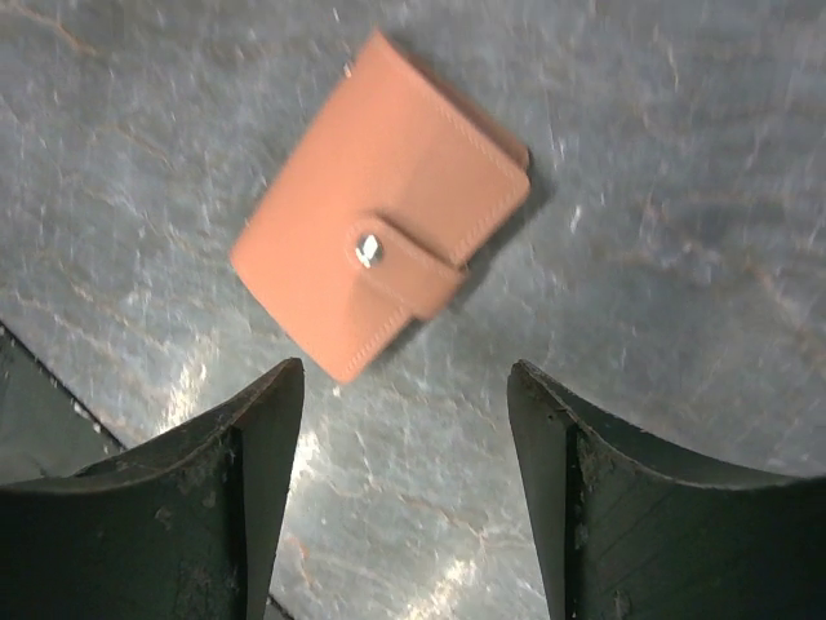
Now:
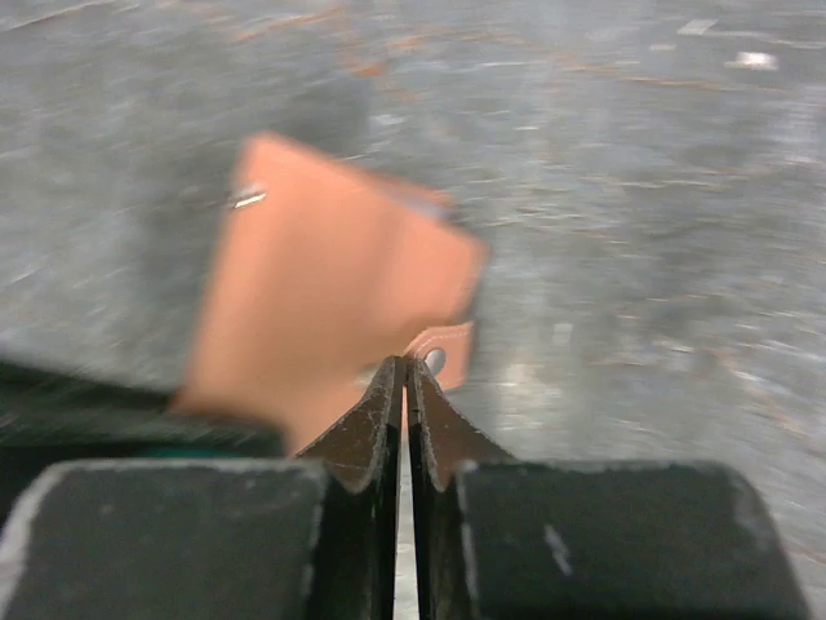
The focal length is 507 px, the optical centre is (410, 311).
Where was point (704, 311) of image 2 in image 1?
[750, 218]
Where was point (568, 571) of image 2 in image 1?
on the gripper
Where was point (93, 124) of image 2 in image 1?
out of view
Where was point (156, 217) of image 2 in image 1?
[226, 61]
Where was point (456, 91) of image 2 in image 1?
out of view
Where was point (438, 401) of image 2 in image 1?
on the gripper
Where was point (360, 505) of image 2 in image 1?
on the gripper
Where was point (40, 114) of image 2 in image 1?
out of view
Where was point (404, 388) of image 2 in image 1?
on the gripper
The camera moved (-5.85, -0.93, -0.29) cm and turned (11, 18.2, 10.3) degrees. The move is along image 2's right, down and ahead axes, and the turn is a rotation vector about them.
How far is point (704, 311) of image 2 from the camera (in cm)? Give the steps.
In image 1: (750, 218)
Lens distortion: small
Corrected for the turn = (750, 218) rotated by (-11, -18.2, -10.3) degrees = (538, 285)
Shift in x = 538 - 704 = -166 px
Pixels from centre = 538 - 410 = 128 px
Depth = (focal length * move right - pixels from centre * move ahead) / shift = (507 * (-5.85) - 128 * (-0.29)) / (-166) = (-2965.95 - (-37.12)) / (-166) = -2928.83 / (-166) = 17.6 cm
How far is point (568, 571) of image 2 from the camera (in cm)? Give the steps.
In image 1: it moves with the camera, so can't triangulate
Estimated depth: about 3.0 cm
